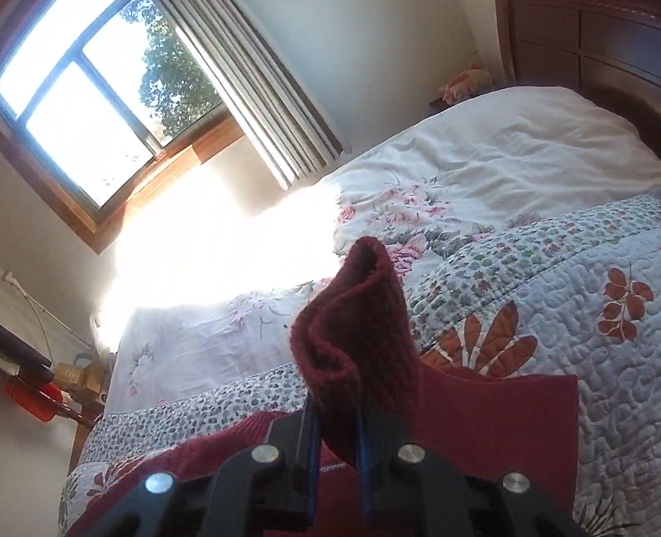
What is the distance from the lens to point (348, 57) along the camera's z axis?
147.3 cm

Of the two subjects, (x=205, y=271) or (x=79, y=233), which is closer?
(x=205, y=271)

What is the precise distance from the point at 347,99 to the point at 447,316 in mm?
1547

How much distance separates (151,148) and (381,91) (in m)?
1.333

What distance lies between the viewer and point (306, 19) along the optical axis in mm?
1318

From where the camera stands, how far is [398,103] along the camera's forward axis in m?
1.656

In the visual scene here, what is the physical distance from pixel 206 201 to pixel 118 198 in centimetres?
66.7

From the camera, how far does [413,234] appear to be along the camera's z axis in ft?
2.442

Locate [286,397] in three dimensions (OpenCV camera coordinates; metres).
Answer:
(-0.069, 0.197, 0.496)

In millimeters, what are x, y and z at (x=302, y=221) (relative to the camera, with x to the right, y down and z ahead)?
(-91, -155, 1111)

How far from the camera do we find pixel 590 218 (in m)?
0.347

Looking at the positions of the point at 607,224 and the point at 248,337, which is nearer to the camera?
the point at 607,224

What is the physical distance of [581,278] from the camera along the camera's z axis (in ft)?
0.978

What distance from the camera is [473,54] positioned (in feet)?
4.883

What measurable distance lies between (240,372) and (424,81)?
166.1cm

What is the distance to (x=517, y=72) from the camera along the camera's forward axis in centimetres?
101.6

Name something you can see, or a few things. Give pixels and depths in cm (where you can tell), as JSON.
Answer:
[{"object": "sweater", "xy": [502, 431]}, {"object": "dark wooden headboard", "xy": [630, 59]}, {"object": "white floral duvet", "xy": [491, 164], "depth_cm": 72.0}]

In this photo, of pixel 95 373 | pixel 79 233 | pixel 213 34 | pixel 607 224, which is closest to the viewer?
pixel 607 224
